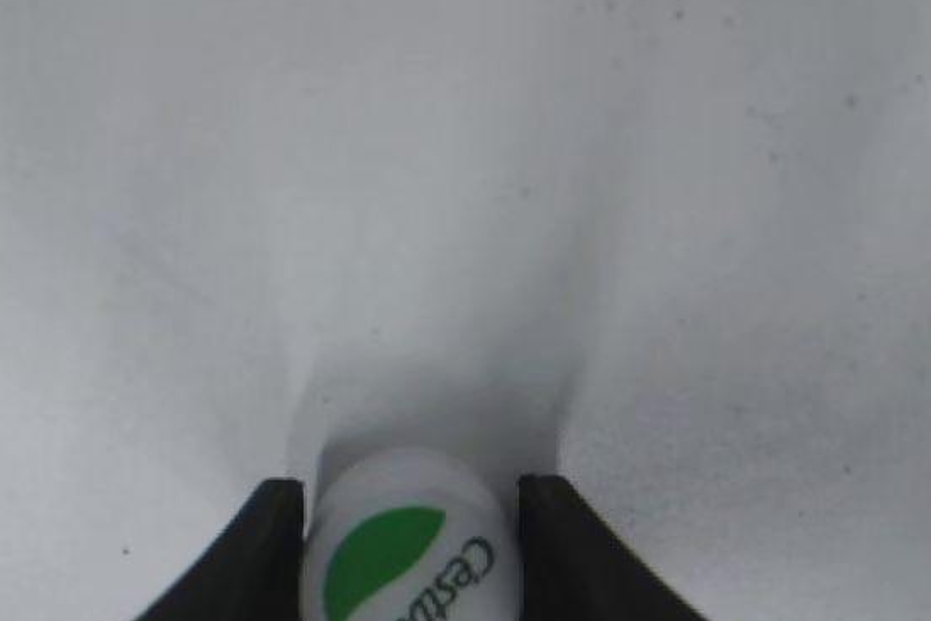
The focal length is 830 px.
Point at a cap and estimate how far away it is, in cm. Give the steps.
Location: (407, 572)
Edges: (302, 574), (521, 574)
Size in the image = 521 − 302 = 219 px
Actual size ≈ 2.8 cm
Depth = focal length × actual size ÷ size in the image = 830 × 2.8 ÷ 219 = 10.6 cm
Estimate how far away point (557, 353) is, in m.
0.11
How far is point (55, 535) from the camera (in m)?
0.13
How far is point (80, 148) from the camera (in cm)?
10.7
